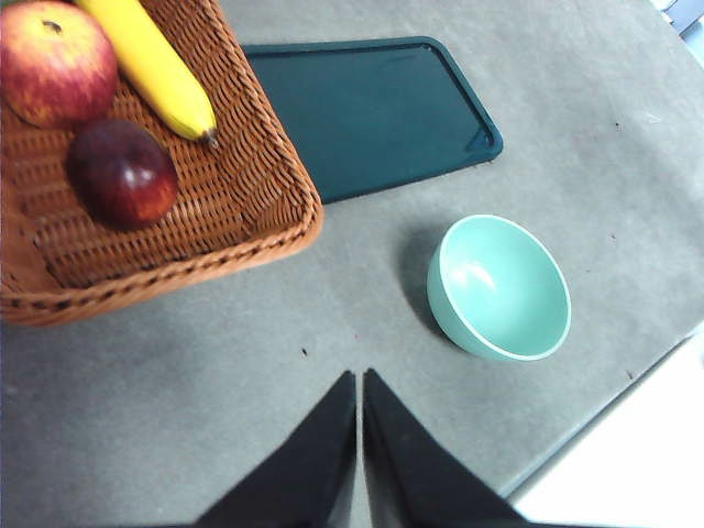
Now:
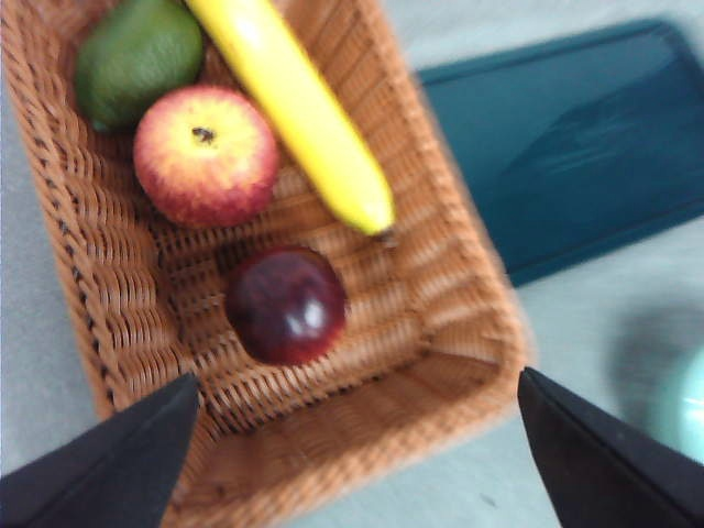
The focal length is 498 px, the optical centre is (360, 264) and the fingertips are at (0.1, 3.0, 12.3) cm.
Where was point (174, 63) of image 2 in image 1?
out of view
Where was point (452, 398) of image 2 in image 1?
[264, 237]
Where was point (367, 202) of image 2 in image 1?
[195, 108]
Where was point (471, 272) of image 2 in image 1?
[280, 156]
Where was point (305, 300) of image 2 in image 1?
[139, 157]
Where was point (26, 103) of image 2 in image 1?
out of view
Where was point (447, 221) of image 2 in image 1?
[259, 120]
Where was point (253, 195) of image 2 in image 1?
[94, 82]
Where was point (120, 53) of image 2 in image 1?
out of view
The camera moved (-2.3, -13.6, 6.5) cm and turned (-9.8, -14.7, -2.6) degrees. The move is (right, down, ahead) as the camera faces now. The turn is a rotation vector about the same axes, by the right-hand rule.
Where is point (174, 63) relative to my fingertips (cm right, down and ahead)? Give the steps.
Match in image 1: out of view, so can't triangulate
Estimated depth ≈ 26.1 cm
Right of the camera = (x - centre x) * depth / focal length = (174 - 360) * 26.1 / 498 = -9.7 cm
Down from the camera = (y - centre y) * depth / focal length = (63 - 264) * 26.1 / 498 = -10.5 cm
From the fingertips = (right, down, depth) - fingertips = (-9.7, -10.5, 26.1) - (0.1, 3.0, 12.3) = (-9.8, -13.5, 13.8) cm
Would closing now pinch that exact spot? no
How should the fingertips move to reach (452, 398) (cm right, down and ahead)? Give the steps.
Match in image 1: (264, 237)
Lens distortion: small
With the camera's turn undone = (264, 237) rotated by (9.8, 14.7, 2.6) degrees = (396, 149)
Disparity in y = 149 - 398 = -249 px
Pixels from centre = 149 - 264 = -115 px
Depth = (focal length * move down - pixels from centre * move ahead) / disparity = (498 * (-13.6) - (-115) * 6.5) / (-249) = (-6772.8 - (-747.5)) / (-249) = -6025.3 / (-249) = 24.2 cm
Right of the camera = (x - centre x) * depth / focal length = (452 - 360) * 24.2 / 498 = 4.5 cm
Down from the camera = (y - centre y) * depth / focal length = (398 - 264) * 24.2 / 498 = 6.5 cm
From the fingertips = (right, down, depth) - fingertips = (4.5, 6.5, 24.2) - (0.1, 3.0, 12.3) = (4.4, 3.5, 11.9) cm
Would closing now pinch that exact spot? no
